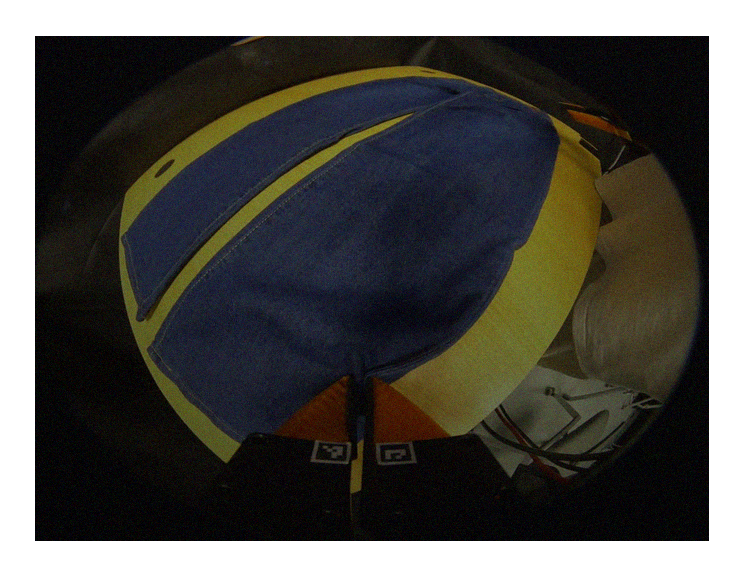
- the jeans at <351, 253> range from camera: 13.9 cm
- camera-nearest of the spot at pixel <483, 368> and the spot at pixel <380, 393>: the spot at pixel <380, 393>
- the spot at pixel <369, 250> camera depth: 13.9 cm
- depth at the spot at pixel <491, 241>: 13.9 cm
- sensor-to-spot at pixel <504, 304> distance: 13.5 cm
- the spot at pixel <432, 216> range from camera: 14.4 cm
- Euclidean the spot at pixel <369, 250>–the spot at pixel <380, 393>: 9.6 cm
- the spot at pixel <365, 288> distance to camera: 13.4 cm
